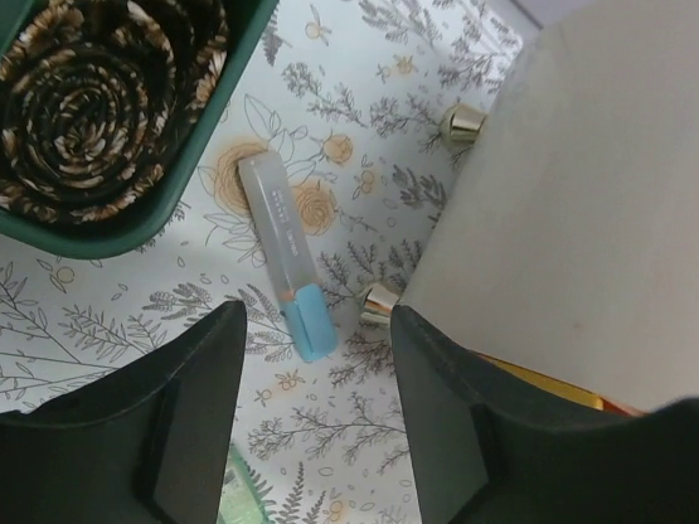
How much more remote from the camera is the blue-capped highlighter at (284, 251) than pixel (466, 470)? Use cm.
roughly 18.2 cm

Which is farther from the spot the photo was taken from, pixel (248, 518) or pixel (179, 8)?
pixel (248, 518)

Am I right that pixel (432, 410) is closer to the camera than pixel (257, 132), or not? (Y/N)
Y

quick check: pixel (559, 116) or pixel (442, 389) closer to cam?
pixel (442, 389)

